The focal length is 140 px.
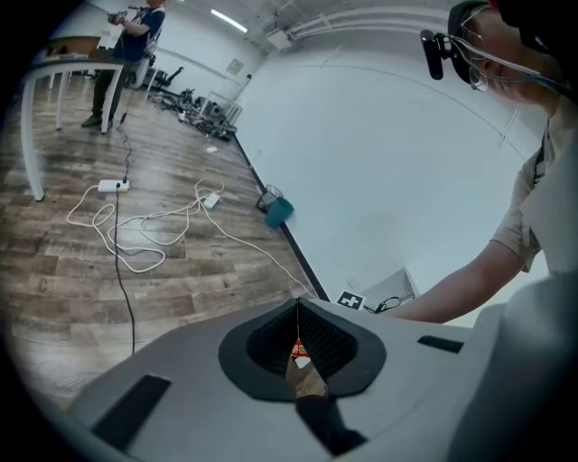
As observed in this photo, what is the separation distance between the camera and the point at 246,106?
299.4 centimetres

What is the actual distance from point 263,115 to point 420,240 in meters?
3.25

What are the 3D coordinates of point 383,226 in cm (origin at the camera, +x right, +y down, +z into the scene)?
(68.4, -2.9, 96.0)

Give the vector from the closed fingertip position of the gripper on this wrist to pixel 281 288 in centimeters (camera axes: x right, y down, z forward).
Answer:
(-11.3, 40.4, 93.0)

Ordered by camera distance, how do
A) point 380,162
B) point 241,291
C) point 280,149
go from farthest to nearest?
point 280,149
point 380,162
point 241,291

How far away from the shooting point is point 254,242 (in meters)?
1.20

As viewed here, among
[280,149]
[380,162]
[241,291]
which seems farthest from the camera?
[280,149]

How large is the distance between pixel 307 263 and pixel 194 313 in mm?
1046

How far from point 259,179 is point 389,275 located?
6.756 ft

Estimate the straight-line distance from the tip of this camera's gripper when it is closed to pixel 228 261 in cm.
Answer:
94.1

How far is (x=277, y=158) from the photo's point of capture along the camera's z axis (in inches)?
72.31

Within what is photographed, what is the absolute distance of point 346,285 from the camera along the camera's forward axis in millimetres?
1103

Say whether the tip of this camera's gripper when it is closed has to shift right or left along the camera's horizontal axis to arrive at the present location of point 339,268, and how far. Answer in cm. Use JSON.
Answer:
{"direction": "right", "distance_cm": 38.3}

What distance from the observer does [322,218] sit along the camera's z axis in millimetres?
1314

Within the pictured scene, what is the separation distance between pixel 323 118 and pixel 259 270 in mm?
1820

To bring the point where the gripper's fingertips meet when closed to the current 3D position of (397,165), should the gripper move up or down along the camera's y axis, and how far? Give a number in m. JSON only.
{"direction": "up", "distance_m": 0.579}

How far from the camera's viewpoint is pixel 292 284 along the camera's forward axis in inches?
44.69

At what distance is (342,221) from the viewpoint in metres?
1.18

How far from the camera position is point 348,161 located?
1.18 m

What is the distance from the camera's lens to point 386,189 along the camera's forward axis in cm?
96.0

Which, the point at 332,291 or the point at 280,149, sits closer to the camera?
the point at 332,291

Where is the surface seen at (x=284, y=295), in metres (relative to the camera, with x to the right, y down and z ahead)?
(-0.082, 0.502, 1.004)

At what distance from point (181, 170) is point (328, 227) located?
162.4 centimetres

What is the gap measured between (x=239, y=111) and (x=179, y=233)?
14.239 feet

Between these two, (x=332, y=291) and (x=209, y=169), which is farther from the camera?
(x=209, y=169)

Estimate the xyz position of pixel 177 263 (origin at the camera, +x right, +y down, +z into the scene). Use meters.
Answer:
(-0.677, 0.193, 0.646)

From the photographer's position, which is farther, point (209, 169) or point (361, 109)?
point (209, 169)
